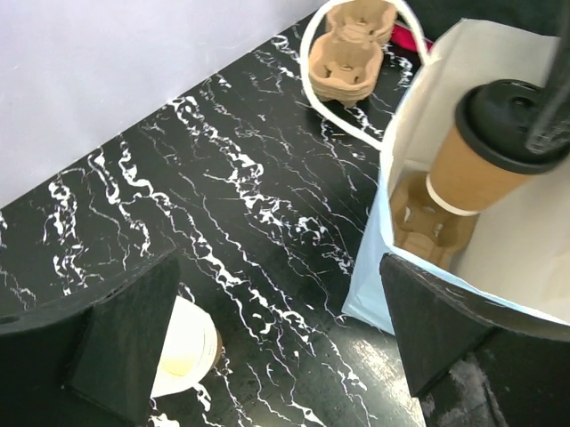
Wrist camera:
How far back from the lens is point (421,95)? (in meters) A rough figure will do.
Roughly 0.29 meters.
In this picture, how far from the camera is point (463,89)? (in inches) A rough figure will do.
Roughly 13 inches.
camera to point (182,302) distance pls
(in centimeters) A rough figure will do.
Roughly 32 centimeters.
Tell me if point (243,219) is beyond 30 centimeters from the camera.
Yes.
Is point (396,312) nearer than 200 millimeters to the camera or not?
Yes.
